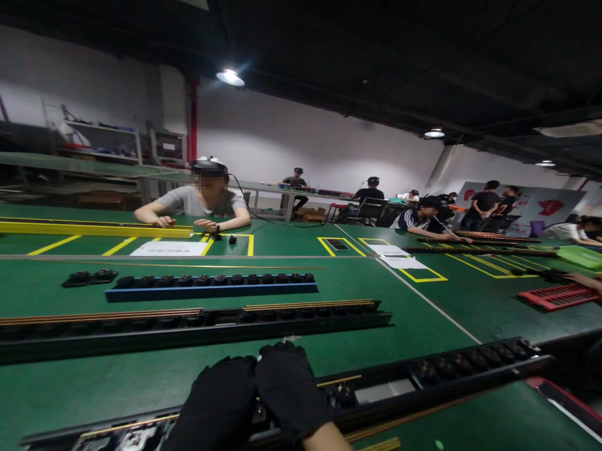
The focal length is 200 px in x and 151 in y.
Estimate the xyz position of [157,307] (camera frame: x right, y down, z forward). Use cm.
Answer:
(-35.4, 27.4, 53.8)

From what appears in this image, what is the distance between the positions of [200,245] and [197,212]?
61.0 centimetres

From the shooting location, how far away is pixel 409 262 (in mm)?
943

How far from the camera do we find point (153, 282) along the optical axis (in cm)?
56.2

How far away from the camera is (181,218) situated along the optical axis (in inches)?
56.86

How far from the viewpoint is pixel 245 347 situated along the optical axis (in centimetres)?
45.1

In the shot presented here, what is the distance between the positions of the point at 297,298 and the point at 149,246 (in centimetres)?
68.1

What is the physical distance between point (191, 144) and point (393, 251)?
6.807 metres

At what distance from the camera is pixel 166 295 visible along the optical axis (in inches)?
21.92

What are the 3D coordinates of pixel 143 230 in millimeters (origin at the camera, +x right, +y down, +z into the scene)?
(-661, 29, 921)

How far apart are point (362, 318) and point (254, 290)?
0.321 metres

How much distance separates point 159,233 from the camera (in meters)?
0.947

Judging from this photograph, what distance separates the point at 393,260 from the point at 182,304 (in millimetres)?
870

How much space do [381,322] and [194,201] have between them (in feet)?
4.501

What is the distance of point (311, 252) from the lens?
954 millimetres

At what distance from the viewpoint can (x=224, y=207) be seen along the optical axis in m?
1.428

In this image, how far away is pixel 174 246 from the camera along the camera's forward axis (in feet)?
2.921

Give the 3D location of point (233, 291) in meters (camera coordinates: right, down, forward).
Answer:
(-0.187, 0.252, 0.592)
